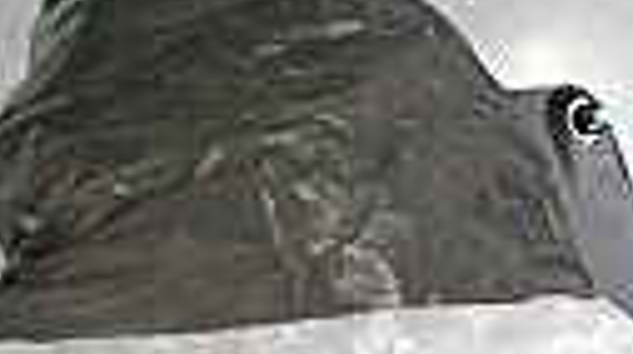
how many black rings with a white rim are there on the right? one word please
one
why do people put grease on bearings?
it cuts down friction and wear so the parts turn smoothly.
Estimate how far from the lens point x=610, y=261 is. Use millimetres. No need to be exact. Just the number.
526
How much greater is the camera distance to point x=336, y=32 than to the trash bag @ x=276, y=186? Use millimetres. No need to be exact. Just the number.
49
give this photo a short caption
crinkled dark plastic up close
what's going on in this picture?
a wrinkled, shiny dark plastic sheet or bag fills most of the view, with pale surfaces around it and a grey part with a round black and white detail at the right.
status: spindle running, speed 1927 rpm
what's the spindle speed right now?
1927 rpm
